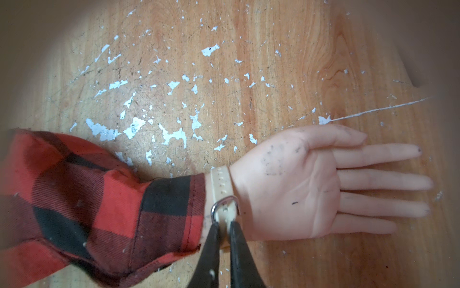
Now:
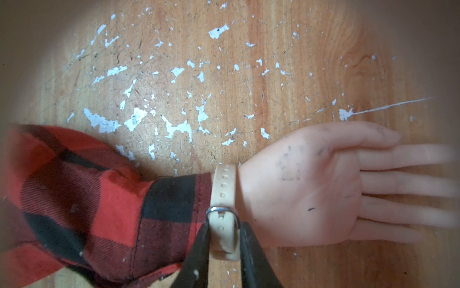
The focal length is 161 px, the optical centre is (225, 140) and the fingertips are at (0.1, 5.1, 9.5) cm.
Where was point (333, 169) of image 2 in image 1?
[312, 166]
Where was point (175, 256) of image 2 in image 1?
[170, 248]
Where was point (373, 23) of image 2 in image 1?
[344, 43]
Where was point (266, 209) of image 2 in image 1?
[253, 203]
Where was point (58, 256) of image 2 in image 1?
[61, 249]
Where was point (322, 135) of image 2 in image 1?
[299, 135]
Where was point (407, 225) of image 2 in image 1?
[383, 217]
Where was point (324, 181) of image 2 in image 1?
[304, 177]
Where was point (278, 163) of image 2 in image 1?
[262, 160]
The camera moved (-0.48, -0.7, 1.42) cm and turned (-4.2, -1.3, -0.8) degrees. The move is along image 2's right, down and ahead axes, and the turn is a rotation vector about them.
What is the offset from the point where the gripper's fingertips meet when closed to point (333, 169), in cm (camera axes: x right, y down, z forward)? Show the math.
In image 1: (312, 166)
Lens distortion: small
Without the rotation = (312, 166) rotated by (4.2, 1.3, 0.8) degrees = (316, 155)
Shift in x = 316 − 333 = -17 px
Pixels from centre = 316 − 225 = 91 px
Depth = (focal length × move right − pixels from centre × move ahead) / shift = (161 × (-0.48) − 91 × 1.42) / (-17) = (-77.28 − 129.22) / (-17) = -206.5 / (-17) = 12.1 cm
Right of the camera = (x − centre x) × depth / focal length = (333 − 225) × 12.1 / 161 = 8.1 cm
Down from the camera = (y − centre y) × depth / focal length = (169 − 140) × 12.1 / 161 = 2.2 cm
From the fingertips = (right, down, depth) − fingertips = (8.1, 2.2, 12.1) − (0.1, 5.1, 9.5) = (8.0, -2.9, 2.6) cm
Between the fingers? no
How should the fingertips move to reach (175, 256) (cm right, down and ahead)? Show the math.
In image 1: (170, 248)
Lens distortion: small
Without the rotation = (170, 248) rotated by (4.2, 1.3, 0.8) degrees = (175, 230)
Shift in y = 230 − 256 = -26 px
Pixels from centre = 230 − 140 = 90 px
Depth = (focal length × move down − pixels from centre × move ahead) / shift = (161 × (-0.7) − 90 × 1.42) / (-26) = (-112.7 − 127.8) / (-26) = -240.5 / (-26) = 9.2 cm
Right of the camera ≈ -2.9 cm
Down from the camera ≈ 6.2 cm
From the fingertips = (right, down, depth) − fingertips = (-2.9, 6.2, 9.2) − (0.1, 5.1, 9.5) = (-3.0, 1.1, -0.3) cm
Between the fingers? maybe
